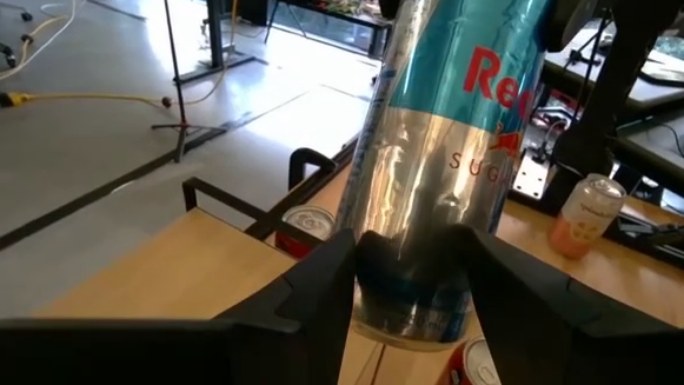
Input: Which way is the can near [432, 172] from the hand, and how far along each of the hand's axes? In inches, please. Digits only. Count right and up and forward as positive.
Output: +0.2, +0.8, +0.2
